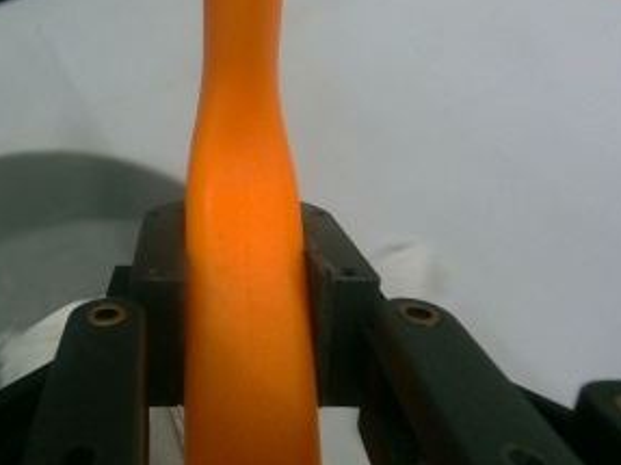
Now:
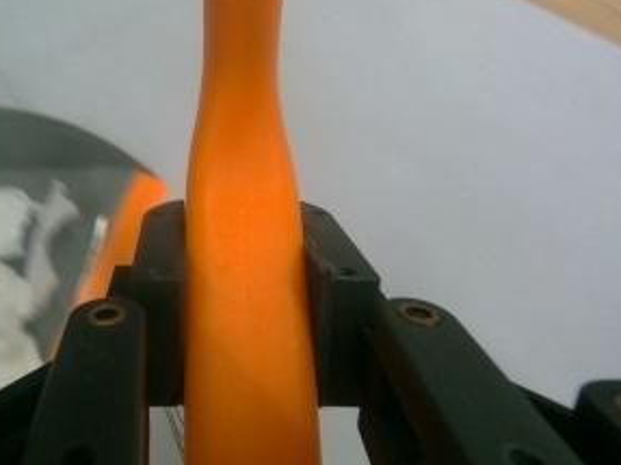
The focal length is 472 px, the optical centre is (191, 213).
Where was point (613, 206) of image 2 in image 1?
out of view
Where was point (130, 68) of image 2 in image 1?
hidden
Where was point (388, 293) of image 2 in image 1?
hidden
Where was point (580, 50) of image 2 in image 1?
out of view
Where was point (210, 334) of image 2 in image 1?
moved
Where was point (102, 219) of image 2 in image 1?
hidden
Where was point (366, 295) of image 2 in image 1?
on the gripper
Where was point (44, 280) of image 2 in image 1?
hidden
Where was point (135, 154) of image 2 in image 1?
hidden
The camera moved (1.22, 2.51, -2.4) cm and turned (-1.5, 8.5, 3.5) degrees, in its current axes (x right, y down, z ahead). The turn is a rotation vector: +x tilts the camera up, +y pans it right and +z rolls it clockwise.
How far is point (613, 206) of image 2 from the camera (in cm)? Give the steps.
Same point in image 1: out of view, so can't triangulate
Estimated depth ~ 21.5 cm
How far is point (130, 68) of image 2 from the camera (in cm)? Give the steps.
Same point in image 1: hidden, so can't triangulate
Estimated depth ~ 27.7 cm
